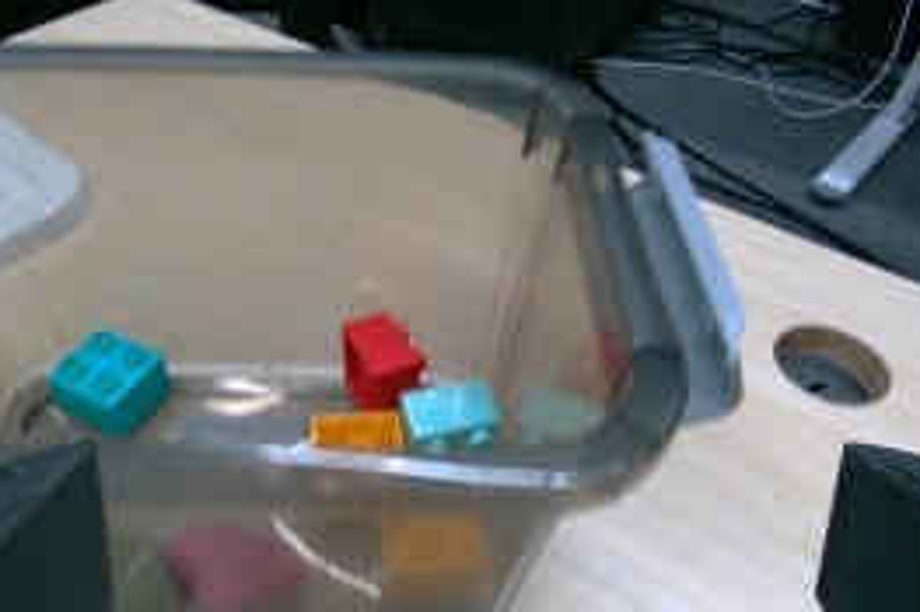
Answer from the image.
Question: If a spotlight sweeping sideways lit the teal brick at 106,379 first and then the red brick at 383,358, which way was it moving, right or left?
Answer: right

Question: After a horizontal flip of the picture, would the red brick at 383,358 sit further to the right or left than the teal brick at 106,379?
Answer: left

